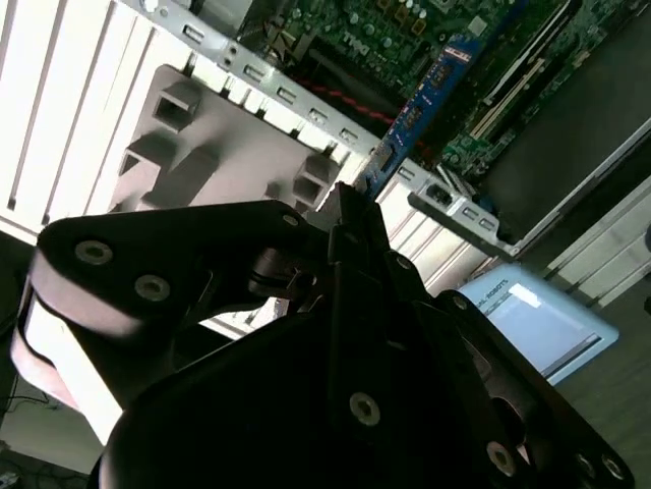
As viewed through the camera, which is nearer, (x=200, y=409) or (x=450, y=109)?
(x=200, y=409)

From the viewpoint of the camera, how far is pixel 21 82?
0.397 metres

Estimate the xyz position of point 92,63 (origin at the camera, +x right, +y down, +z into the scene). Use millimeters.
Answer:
(-225, -172, 387)

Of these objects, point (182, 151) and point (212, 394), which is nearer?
point (212, 394)

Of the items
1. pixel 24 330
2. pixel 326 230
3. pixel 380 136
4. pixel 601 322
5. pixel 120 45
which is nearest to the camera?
pixel 24 330

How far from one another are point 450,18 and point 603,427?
7.597ft

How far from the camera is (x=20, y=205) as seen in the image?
473mm

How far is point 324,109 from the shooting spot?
23.8cm

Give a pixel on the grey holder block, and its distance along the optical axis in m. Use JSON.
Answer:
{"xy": [225, 152], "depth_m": 0.424}

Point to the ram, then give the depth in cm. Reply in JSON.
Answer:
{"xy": [432, 80], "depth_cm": 14.9}

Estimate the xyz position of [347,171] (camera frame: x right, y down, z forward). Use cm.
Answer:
(2.5, -7.5, 43.6)

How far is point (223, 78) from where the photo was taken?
392mm

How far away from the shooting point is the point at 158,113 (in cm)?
37.1

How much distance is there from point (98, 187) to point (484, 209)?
1.347 feet

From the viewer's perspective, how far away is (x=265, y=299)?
0.373 feet

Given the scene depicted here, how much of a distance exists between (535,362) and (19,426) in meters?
2.246

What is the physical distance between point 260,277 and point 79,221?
0.047 m

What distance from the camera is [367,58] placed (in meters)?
0.367

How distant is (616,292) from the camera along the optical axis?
513mm
